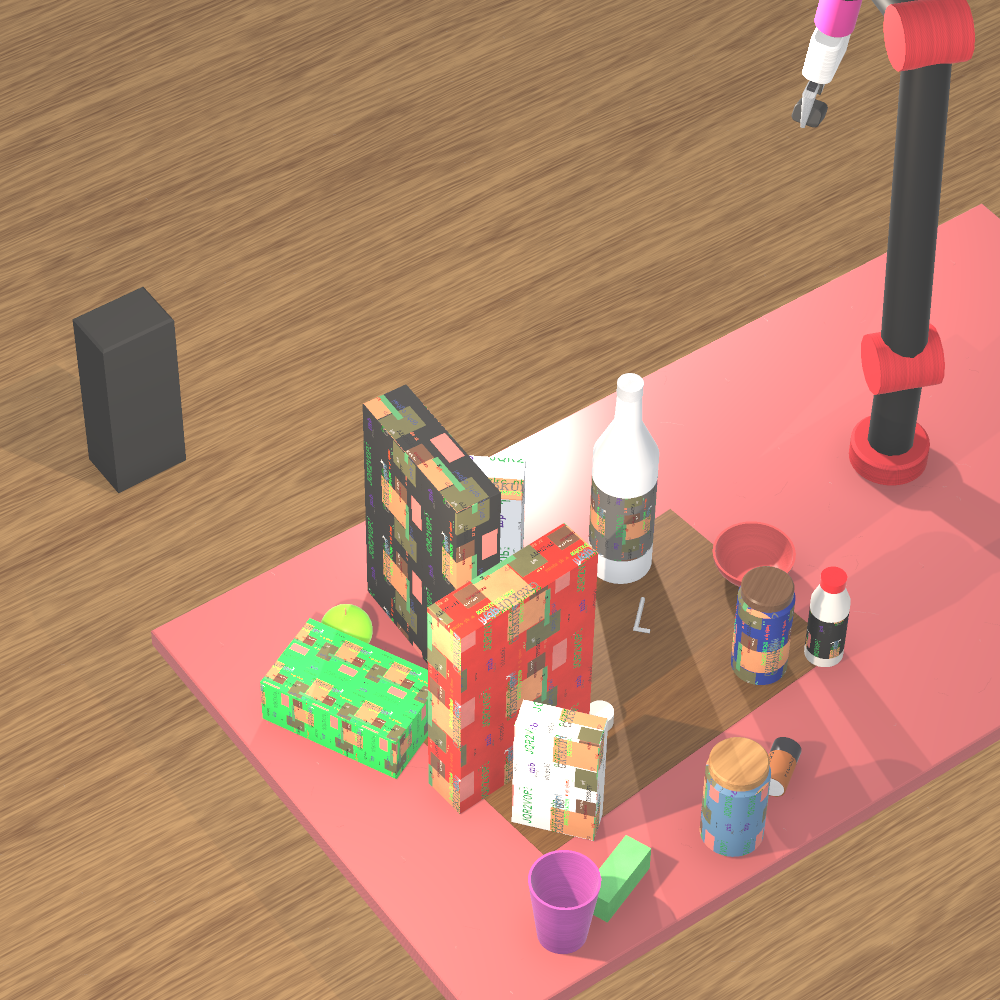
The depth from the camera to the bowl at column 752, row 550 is 385 centimeters.
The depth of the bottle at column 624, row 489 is 370 centimeters.
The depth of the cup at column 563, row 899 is 349 centimeters.
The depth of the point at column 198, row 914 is 456 centimeters.
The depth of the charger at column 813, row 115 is 401 centimeters.
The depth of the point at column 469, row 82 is 577 centimeters.
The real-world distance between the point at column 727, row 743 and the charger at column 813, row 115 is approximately 91 centimeters.
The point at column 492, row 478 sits 370 centimeters from the camera.
